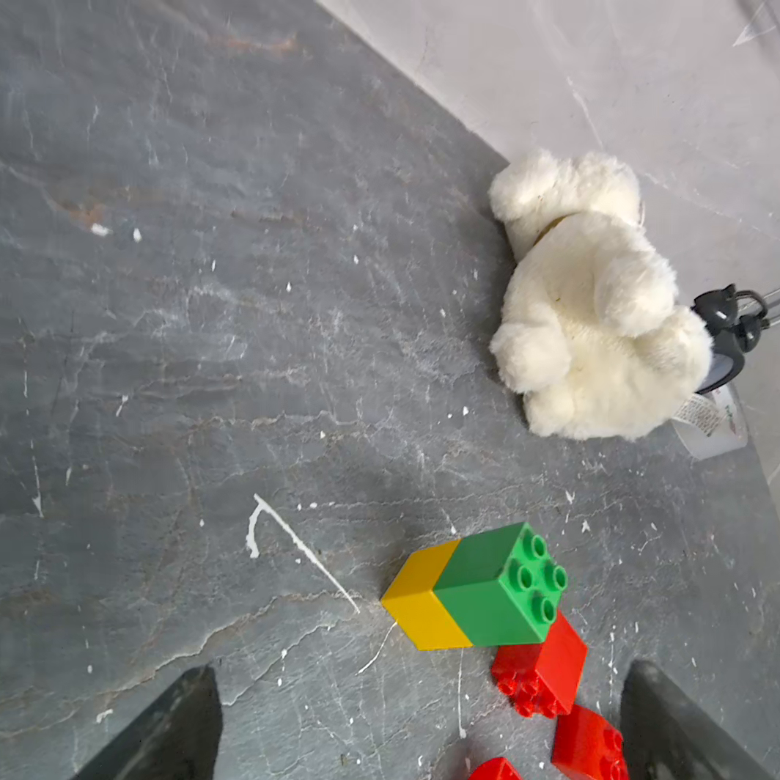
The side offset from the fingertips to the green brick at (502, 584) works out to 3 centimeters to the right.
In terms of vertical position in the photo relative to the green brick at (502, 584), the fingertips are further down.
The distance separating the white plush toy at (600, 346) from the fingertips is 29 centimeters.
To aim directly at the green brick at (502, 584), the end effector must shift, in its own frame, down.
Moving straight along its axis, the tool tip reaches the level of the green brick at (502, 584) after 8 centimeters.
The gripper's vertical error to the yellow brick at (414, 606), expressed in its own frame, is 9 centimeters down.
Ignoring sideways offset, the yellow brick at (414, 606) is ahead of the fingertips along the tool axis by 10 centimeters.
